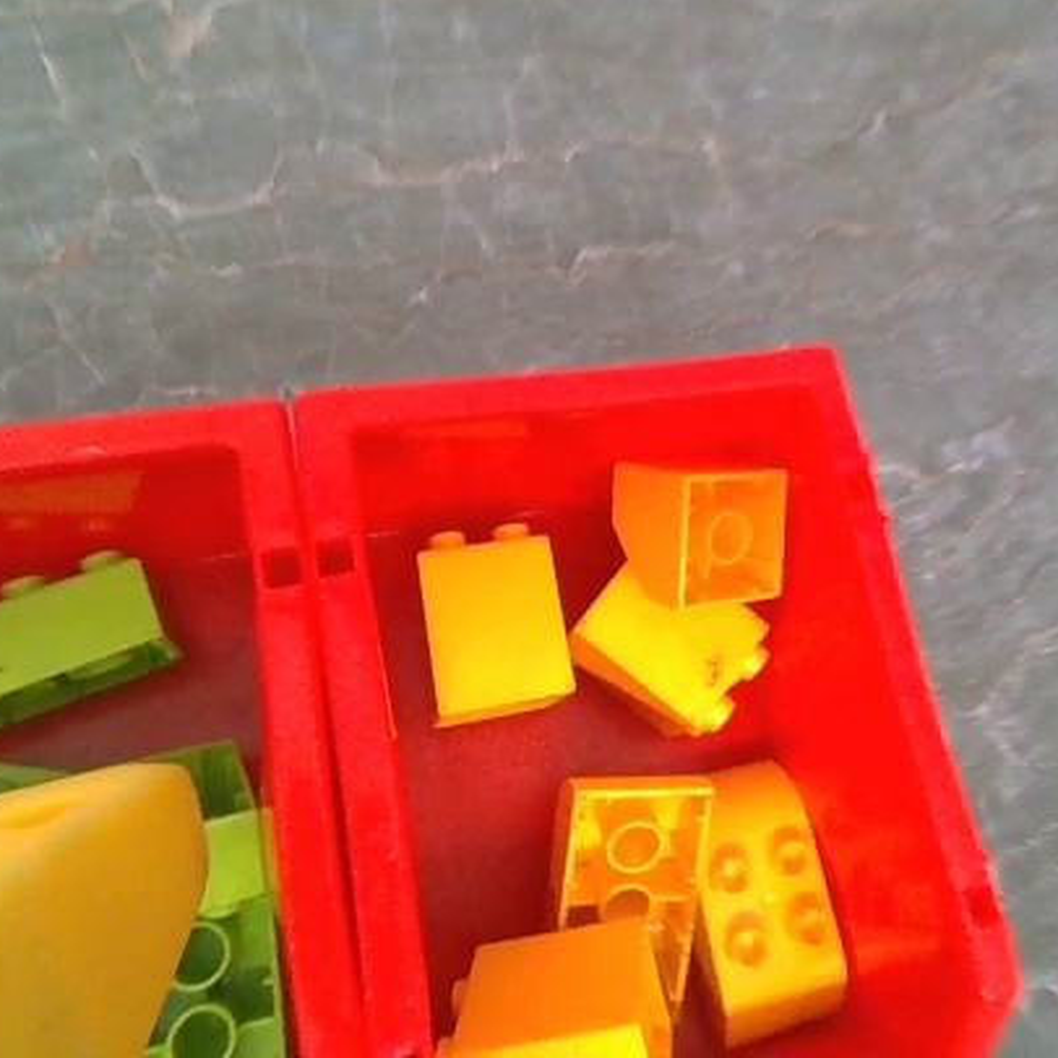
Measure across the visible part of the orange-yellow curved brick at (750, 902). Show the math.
True size: about 3.1 cm
Endpoints: (702, 915), (825, 883)
Apparent size = sqrt((825 - 702)^2 + (915 - 883)^2) = 127 px
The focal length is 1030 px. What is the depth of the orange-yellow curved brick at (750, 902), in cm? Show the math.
Depth = focal length * true size / apparent size = 1030 * 3.1 / 127 = 25.1 cm
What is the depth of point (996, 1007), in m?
0.199
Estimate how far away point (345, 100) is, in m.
0.316
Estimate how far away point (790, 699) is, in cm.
25.3
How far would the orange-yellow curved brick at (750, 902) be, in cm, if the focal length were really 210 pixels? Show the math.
Depth = focal length * true size / apparent size = 210 * 3.1 / 127 = 5.1 cm
